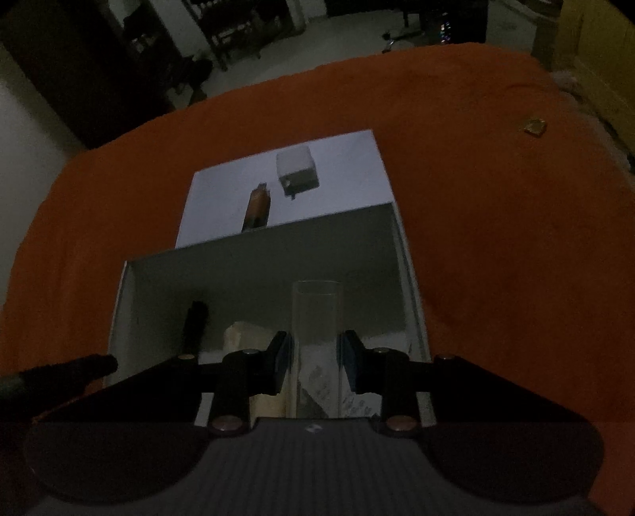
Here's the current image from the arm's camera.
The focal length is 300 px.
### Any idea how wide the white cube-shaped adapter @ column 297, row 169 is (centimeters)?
~5.9 cm

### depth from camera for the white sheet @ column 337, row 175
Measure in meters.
~0.445 m

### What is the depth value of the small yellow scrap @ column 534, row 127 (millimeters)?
~431 mm

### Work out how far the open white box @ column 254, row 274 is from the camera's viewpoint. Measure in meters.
~0.382 m

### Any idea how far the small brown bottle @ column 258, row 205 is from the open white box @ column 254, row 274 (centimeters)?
~11.2 cm

